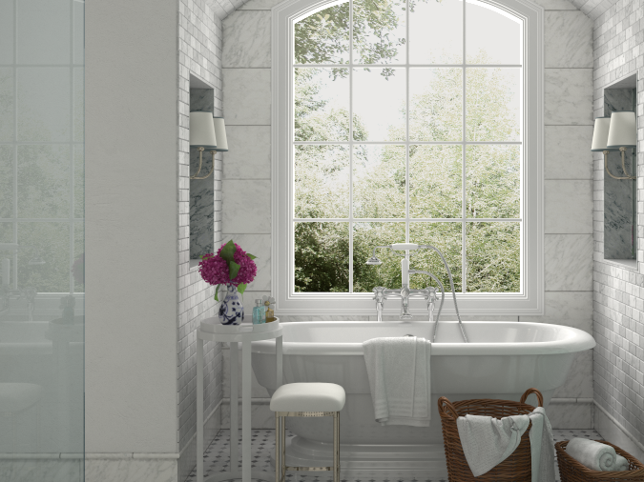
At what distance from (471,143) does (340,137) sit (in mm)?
5212

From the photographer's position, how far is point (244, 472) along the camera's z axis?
437 centimetres

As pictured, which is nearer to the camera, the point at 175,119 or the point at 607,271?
the point at 175,119

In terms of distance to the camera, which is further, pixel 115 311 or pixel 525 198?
pixel 525 198

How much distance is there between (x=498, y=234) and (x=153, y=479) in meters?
6.94

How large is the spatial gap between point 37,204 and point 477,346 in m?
2.55

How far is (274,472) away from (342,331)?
3.27ft

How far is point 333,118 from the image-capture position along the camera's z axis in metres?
10.7

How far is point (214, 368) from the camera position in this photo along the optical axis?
5528 mm

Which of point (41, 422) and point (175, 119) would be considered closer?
point (41, 422)

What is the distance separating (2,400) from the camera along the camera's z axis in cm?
265

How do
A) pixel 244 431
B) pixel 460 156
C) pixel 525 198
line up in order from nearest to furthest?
pixel 244 431 → pixel 525 198 → pixel 460 156

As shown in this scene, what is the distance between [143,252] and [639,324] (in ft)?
8.90

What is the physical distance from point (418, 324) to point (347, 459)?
3.34 ft

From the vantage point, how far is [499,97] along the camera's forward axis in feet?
34.6

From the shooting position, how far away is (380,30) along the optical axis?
10.6 m

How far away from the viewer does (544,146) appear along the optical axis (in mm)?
5543

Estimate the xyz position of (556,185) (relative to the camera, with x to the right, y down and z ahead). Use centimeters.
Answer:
(157, -37, 556)

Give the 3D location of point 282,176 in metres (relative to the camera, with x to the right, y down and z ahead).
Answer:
(-0.26, -0.43, 5.68)

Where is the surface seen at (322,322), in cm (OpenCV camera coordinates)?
(1, 52, 544)

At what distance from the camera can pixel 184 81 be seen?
4606mm

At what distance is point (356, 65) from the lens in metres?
5.64

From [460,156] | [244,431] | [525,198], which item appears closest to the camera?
[244,431]
